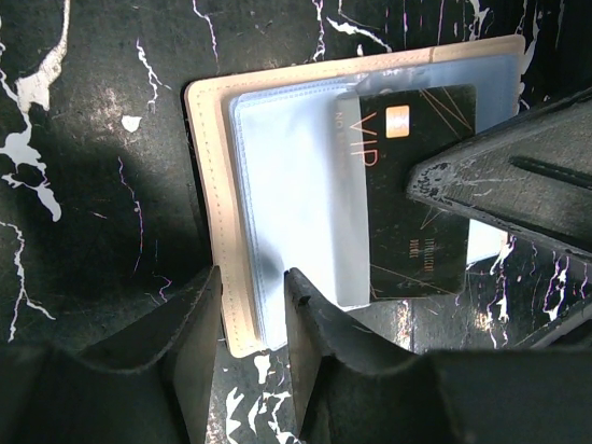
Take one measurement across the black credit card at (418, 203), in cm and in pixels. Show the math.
True span ≈ 8.2 cm
Edges: (406, 91), (428, 294)
Span in the image = √((428 - 406)² + (294 - 91)²) = 204 px
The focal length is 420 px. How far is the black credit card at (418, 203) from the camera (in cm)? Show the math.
Distance = focal length · true span / span in the image = 420 · 8.2 / 204 = 16.9 cm
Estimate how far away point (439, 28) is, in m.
0.172
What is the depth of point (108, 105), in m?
0.121
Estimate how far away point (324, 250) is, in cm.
16.5
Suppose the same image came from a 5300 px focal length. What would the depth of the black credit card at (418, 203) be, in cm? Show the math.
Distance = focal length · true span / span in the image = 5300 · 8.2 / 204 = 213.0 cm
